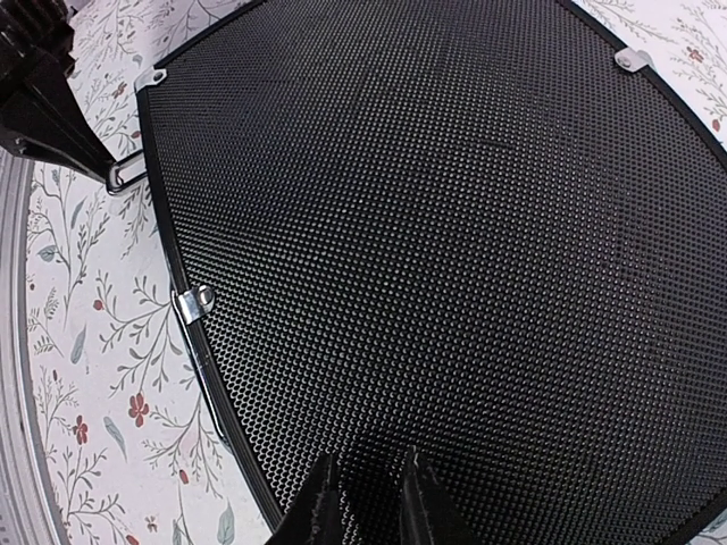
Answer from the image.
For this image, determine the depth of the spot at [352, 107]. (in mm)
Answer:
Somewhere near 133 millimetres.
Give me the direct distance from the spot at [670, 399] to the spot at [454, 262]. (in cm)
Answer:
Around 7.8 centimetres, point to point.
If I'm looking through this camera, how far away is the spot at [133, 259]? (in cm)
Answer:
21.6 centimetres or so.
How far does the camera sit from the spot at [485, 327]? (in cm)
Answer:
That's 10.3 centimetres.
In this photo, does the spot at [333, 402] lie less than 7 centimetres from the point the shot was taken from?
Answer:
no
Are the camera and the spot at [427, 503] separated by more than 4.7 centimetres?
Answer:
yes
